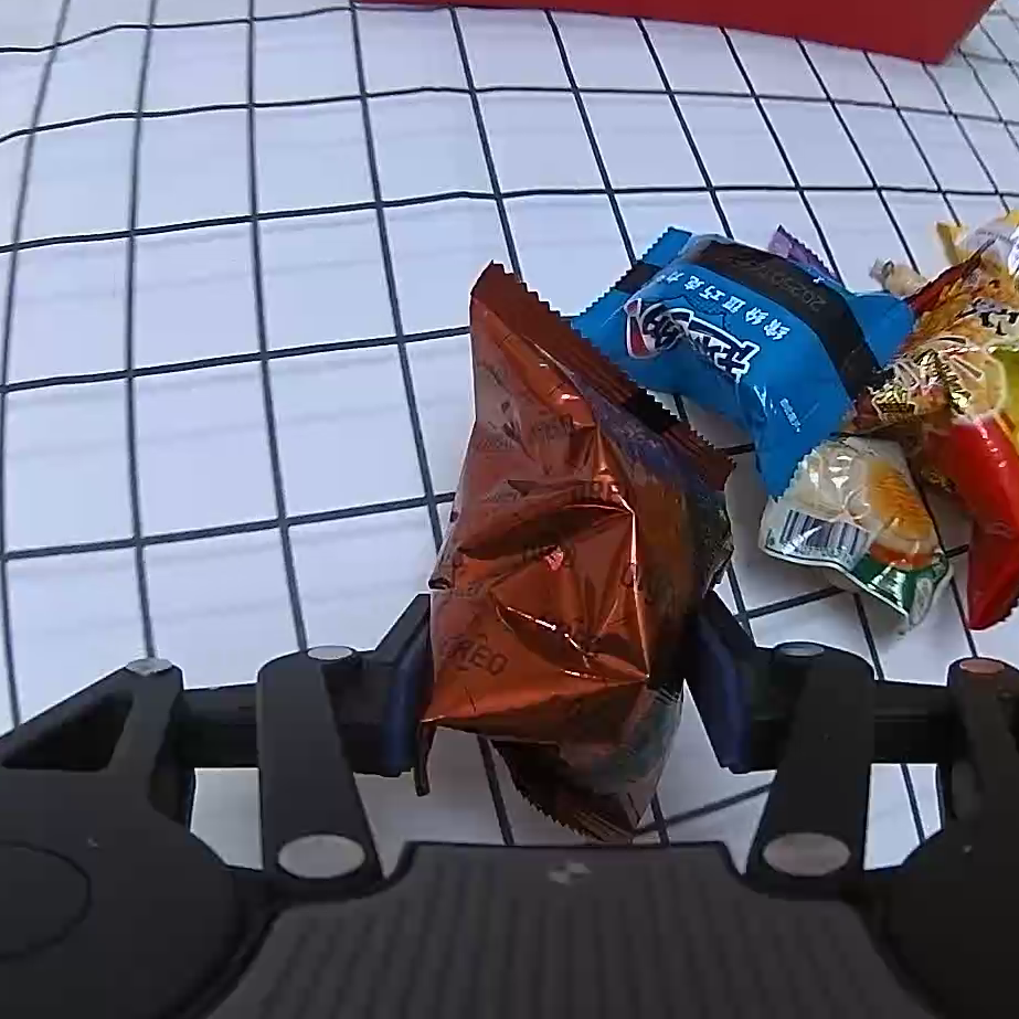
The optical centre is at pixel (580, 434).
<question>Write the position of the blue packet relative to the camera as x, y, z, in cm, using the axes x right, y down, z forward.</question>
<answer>(3.9, -2.2, 19.6)</answer>
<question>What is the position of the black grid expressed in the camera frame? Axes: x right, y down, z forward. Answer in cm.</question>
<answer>(-13.5, -5.1, 20.9)</answer>
